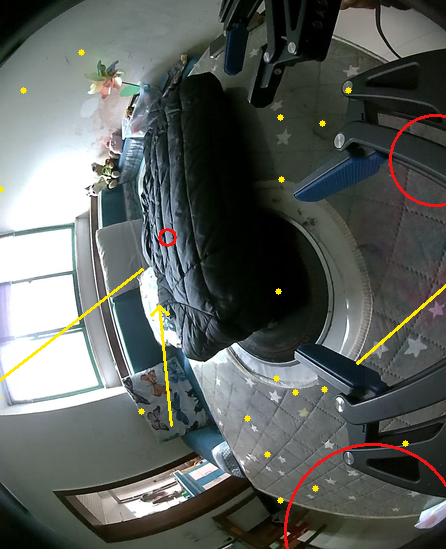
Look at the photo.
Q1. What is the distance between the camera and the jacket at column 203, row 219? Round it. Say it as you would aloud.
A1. Twenty-four centimetres.

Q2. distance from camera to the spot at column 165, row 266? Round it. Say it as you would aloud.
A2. Thirty-six centimetres.

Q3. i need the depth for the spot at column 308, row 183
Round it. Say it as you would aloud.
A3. Nine centimetres.

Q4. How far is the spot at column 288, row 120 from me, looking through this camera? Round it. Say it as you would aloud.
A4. Twenty-two centimetres.

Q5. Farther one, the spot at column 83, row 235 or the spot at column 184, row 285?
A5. The spot at column 83, row 235.

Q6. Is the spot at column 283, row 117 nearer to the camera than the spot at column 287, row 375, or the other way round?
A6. The spot at column 283, row 117.

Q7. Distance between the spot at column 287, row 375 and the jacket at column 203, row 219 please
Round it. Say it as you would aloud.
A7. Twenty-six centimetres.

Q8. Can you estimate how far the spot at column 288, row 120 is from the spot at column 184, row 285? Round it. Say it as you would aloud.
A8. Twenty-seven centimetres.

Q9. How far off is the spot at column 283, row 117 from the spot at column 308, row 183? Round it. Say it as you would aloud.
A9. Twenty-one centimetres.

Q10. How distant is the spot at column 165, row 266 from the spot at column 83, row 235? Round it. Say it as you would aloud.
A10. Two hundred sixty-five centimetres.

